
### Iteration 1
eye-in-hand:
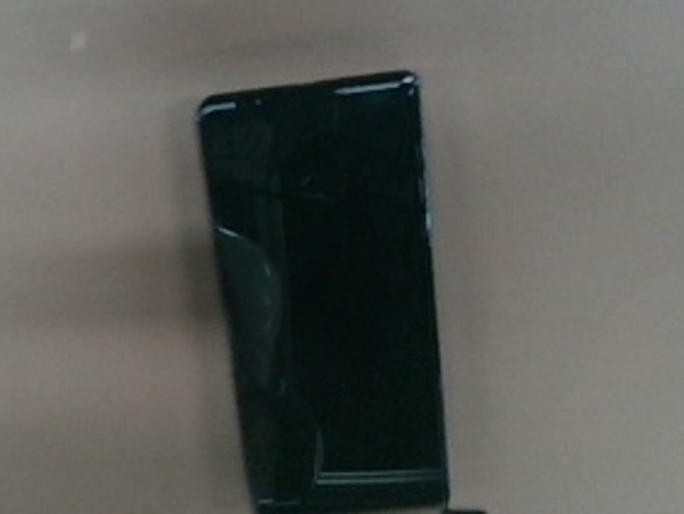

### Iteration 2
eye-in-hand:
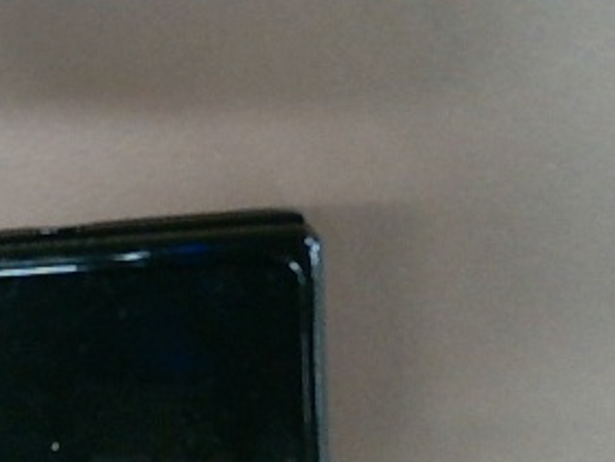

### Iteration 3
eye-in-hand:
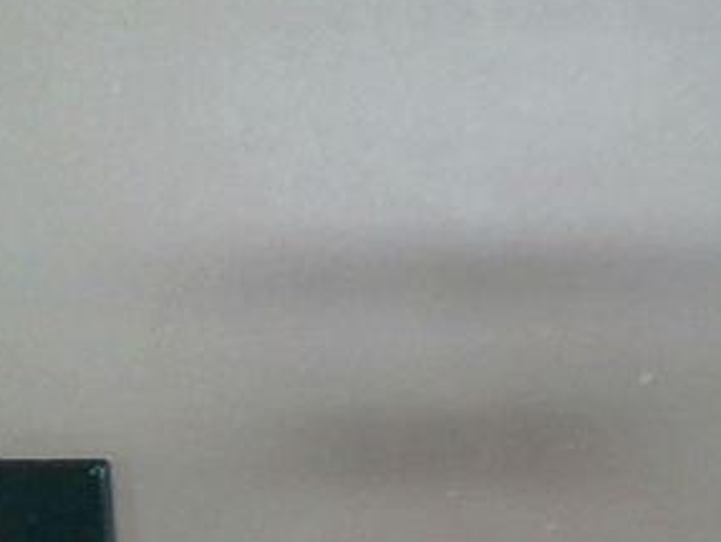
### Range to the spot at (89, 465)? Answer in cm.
~52.8cm

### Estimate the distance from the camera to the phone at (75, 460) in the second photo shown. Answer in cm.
~12.0cm

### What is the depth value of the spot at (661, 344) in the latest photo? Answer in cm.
~49.4cm

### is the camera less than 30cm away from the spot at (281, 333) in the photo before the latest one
yes

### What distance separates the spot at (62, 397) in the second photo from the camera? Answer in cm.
~11.7cm

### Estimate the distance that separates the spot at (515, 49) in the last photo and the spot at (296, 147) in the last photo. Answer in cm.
~12.1cm

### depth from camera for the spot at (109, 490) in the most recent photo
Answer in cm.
~53.1cm

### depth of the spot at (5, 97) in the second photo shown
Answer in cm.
~11.3cm

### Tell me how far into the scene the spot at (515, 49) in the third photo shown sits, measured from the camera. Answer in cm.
~49.0cm

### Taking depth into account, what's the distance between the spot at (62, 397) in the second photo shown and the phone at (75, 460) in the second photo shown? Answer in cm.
~1.1cm

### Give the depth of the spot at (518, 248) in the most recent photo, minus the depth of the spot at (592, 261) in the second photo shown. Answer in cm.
36.5cm

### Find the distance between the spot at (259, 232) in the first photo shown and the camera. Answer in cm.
~30.7cm

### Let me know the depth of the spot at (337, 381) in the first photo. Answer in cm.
~32.9cm

